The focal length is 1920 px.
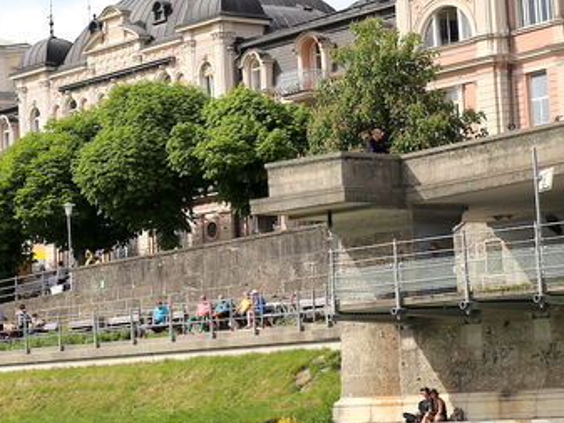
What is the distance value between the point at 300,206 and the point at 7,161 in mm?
42222

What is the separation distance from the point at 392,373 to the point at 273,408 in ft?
14.7

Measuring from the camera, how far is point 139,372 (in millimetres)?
50527

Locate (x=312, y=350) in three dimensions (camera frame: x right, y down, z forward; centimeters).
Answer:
(71, 330, 4589)

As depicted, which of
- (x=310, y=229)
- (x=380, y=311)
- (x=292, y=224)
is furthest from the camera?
(x=292, y=224)

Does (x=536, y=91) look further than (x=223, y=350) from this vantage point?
Yes

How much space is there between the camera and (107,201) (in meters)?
74.4

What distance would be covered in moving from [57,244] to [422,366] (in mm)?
42943

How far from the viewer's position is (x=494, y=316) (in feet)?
121

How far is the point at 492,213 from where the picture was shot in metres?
38.7

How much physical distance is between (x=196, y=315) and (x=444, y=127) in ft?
38.1

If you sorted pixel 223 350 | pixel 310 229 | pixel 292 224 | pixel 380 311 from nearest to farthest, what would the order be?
1. pixel 380 311
2. pixel 223 350
3. pixel 310 229
4. pixel 292 224

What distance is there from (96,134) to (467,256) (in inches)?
1732

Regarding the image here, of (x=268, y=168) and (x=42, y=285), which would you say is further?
(x=42, y=285)

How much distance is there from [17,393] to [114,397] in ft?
16.3

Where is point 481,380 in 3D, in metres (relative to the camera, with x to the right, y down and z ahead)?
(3.80, 3.22, 37.05)

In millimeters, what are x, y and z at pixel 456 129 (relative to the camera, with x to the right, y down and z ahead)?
(5665, -2676, 62886)

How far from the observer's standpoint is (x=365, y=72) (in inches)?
2474

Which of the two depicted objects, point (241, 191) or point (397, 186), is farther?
point (241, 191)

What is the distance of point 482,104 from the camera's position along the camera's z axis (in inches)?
2799

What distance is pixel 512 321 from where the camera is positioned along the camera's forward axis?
36.5 meters

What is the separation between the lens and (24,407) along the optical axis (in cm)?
5238

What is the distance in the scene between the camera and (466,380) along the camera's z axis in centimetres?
3735
